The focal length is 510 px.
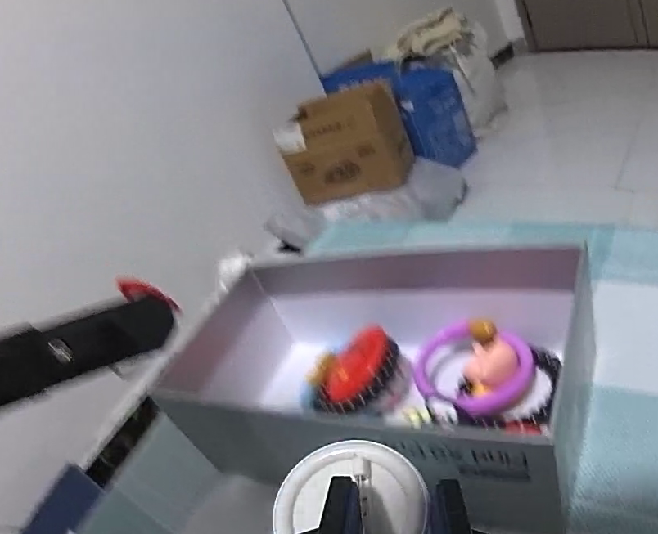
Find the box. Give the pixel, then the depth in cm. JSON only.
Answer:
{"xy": [466, 458], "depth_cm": 13.9}

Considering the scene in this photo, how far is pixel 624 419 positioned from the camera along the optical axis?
0.573ft

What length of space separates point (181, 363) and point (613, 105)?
167.7 centimetres

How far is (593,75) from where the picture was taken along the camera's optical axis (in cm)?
173.4

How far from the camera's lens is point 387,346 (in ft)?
0.755

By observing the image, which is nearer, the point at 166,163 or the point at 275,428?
the point at 275,428

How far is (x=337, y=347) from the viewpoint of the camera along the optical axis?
0.944 ft

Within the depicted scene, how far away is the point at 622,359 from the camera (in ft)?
0.656

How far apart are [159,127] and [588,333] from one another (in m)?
1.042

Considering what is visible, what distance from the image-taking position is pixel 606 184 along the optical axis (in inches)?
42.44

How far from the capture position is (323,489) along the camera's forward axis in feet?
0.411

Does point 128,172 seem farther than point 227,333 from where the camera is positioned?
Yes

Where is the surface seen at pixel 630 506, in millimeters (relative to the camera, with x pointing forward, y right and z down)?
(143, 109, 84)

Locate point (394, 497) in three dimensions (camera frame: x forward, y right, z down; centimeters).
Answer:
(11.8, 1.6, 5.8)

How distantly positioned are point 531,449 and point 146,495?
8.78 inches

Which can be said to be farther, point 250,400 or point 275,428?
point 250,400

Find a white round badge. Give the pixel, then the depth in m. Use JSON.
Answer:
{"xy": [392, 515], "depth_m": 0.115}

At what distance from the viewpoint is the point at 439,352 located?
247mm

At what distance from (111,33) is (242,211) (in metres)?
0.540
